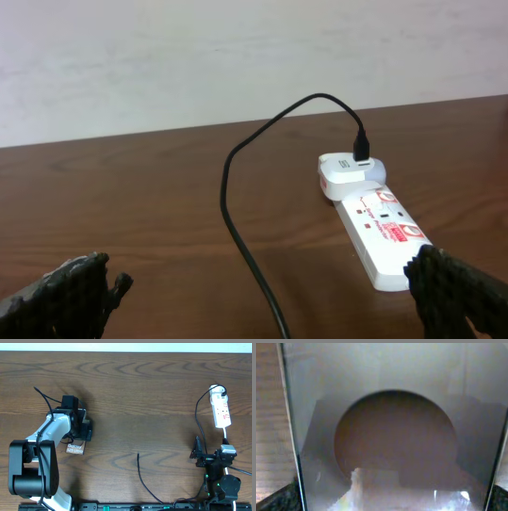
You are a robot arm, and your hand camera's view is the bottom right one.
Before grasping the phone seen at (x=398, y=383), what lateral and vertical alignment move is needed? right: 0.1 cm, up: 5.3 cm
